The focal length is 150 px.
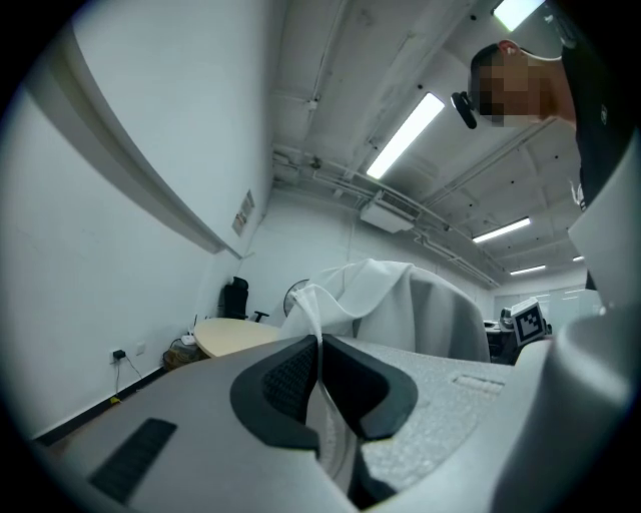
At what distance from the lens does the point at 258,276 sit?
2.375 meters

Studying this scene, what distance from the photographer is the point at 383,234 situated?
125.96 inches

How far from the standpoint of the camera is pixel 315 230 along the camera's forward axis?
111.00 inches

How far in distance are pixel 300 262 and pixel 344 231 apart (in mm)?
1059

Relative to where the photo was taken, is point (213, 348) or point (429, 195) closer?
point (213, 348)

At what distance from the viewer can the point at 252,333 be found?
3.708ft

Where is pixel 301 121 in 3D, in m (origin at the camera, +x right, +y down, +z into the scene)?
(-0.250, -1.773, 1.568)

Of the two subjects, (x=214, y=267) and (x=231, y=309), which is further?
(x=231, y=309)

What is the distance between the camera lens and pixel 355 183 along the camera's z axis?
2.626m

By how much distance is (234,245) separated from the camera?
184.1cm

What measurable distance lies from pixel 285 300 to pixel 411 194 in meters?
3.050

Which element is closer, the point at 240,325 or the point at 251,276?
the point at 240,325

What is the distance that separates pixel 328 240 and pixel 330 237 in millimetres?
76

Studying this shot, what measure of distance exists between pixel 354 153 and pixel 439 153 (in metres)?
1.326

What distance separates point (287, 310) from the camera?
2.139 metres

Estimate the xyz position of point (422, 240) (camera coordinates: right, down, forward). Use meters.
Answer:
(2.196, -0.369, 2.932)

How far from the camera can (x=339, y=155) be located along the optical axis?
2.143 m

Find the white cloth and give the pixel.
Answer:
[386, 307]
